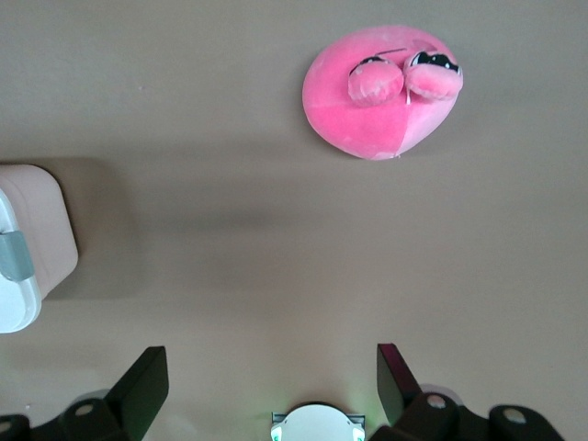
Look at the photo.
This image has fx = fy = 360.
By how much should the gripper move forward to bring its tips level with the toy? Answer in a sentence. The toy lies ahead of the gripper tips, along the gripper axis, by 16.7 cm.
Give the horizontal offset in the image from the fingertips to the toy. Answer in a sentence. To line the gripper up with the toy, it needs to move 9.0 cm to the right.
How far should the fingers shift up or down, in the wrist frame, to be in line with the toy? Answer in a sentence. In the eye-in-hand camera, the up/down gap between the gripper's aim and the toy is 16.2 cm up.
